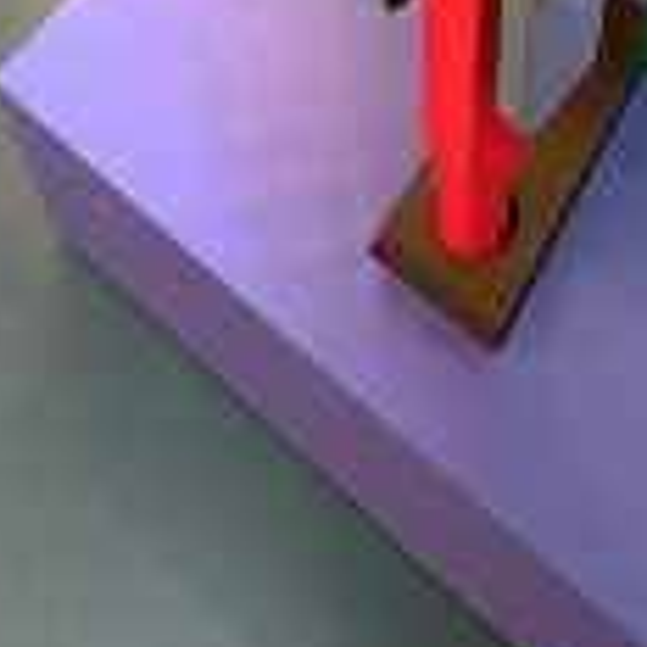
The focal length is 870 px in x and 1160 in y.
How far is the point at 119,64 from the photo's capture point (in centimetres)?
21.8

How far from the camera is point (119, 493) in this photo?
0.235m

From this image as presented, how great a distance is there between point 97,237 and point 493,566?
12.3 centimetres

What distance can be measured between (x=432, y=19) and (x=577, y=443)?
72mm

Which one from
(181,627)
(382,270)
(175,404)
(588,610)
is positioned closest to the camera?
(588,610)

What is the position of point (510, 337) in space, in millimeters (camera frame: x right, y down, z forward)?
(40, 2, 185)

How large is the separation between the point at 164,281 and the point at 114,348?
0.036 metres

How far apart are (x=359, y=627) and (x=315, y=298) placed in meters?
0.066

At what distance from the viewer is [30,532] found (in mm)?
233

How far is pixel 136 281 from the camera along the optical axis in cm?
24.0

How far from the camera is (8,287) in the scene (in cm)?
26.0

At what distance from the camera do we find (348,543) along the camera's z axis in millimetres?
226

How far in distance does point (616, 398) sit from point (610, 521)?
2.0cm

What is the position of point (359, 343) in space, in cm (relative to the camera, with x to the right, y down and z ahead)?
(0.8, 0.3, 18.7)

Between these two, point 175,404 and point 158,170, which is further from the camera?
point 175,404

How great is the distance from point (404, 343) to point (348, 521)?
0.055 metres

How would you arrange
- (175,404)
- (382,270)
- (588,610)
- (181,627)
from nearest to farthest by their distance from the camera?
(588,610)
(382,270)
(181,627)
(175,404)

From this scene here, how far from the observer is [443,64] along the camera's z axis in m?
0.154

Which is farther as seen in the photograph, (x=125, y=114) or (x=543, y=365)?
(x=125, y=114)

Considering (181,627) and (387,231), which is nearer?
(387,231)

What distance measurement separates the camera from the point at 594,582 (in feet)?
0.542

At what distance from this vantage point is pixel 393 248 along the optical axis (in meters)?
0.188

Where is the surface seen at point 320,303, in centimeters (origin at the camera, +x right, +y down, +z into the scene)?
(0.0, -0.3, 19.1)
